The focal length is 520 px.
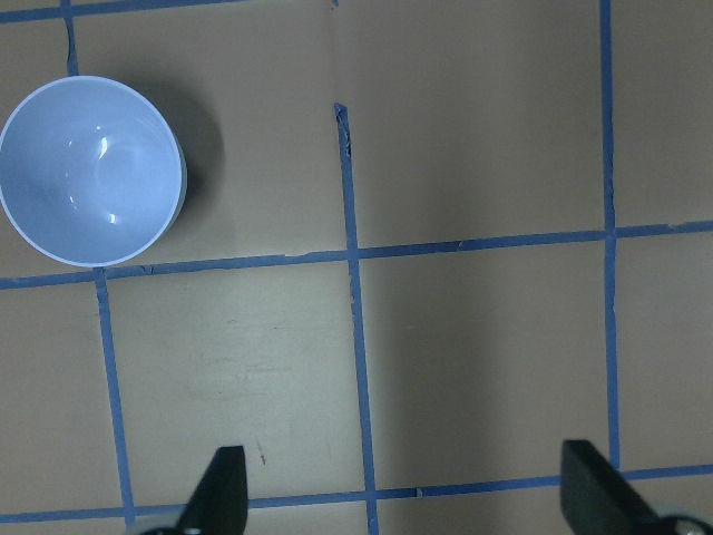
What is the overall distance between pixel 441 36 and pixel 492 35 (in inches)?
1.83

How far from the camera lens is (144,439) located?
0.505m

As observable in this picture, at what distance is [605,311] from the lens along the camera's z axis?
1.607 feet

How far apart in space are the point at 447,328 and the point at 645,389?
0.200 metres

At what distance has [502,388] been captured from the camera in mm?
499

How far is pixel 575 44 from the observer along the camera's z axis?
1.535 feet

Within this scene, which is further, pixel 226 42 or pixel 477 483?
pixel 477 483

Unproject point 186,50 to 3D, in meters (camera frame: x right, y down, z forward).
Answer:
(-0.157, -0.200, 0.471)

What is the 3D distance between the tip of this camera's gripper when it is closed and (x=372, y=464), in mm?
371

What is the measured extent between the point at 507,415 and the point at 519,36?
354 millimetres

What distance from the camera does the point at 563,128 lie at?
0.475 meters

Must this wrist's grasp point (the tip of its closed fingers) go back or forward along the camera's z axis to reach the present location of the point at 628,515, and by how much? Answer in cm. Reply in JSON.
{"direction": "back", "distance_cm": 5.0}

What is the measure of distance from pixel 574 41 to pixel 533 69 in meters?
0.044

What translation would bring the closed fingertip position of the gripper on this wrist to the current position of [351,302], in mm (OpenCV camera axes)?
(-20, -26, 331)

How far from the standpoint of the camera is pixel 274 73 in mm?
472

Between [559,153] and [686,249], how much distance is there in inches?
5.89

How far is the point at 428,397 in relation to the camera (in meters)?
0.500

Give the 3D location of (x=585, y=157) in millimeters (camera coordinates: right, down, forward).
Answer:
(209, -103, 477)

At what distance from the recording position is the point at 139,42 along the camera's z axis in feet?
1.542

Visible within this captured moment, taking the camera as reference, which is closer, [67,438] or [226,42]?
[226,42]

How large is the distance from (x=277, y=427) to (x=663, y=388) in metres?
0.373

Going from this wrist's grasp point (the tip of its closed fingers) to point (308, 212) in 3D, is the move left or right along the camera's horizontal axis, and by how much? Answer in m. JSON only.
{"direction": "left", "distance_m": 0.061}

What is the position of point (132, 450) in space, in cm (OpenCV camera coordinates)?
(-22.3, 17.8, 50.6)

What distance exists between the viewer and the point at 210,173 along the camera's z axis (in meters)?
0.481
